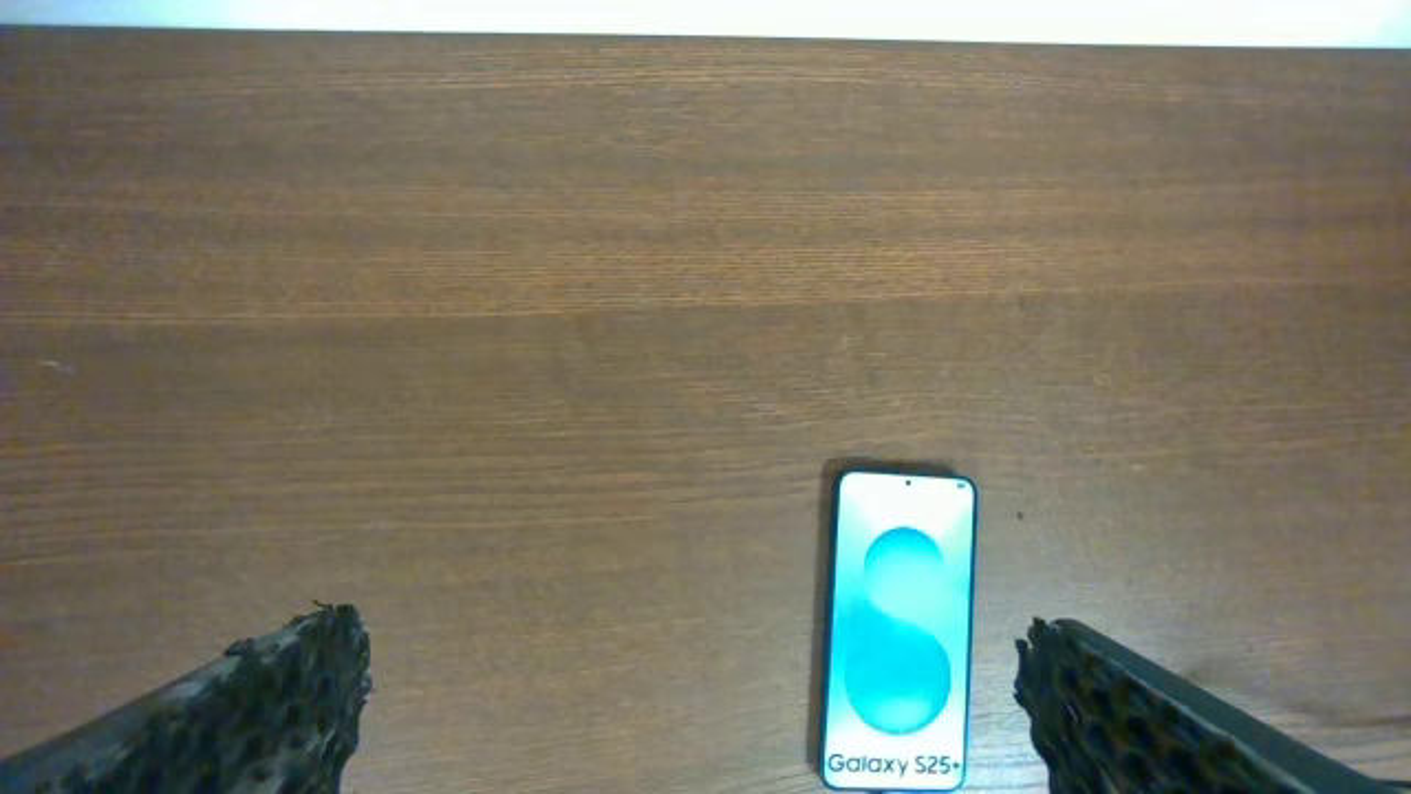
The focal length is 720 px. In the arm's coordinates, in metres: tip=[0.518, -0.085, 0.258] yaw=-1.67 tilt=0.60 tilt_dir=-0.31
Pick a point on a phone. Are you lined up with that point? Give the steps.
Phone: at (894, 731)
Going straight down, the gripper lands at: (629, 531)
Offset right in the image: about 0.134 m
Offset up in the image: about -0.098 m
Image right, in the arm's axes = (cos(yaw), sin(yaw)) = (cos(-1.67), sin(-1.67)) = (-0.099, -0.995)
Image up, in the arm's axes = (-sin(yaw), cos(yaw)) = (0.995, -0.099)
Move = offset right * image right + offset up * image up = 0.134 * (-0.099, -0.995) + (-0.098) * (0.995, -0.099) = (-0.111, -0.124) m
New position = tip + move = (0.518, -0.085) + (-0.111, -0.124) = (0.407, -0.209) m
Length of the move = sqrt((-0.111)^2 + (-0.124)^2) = 0.166 m
Lined up (within 0.02 m)? 0.166 >= 0.02, so no
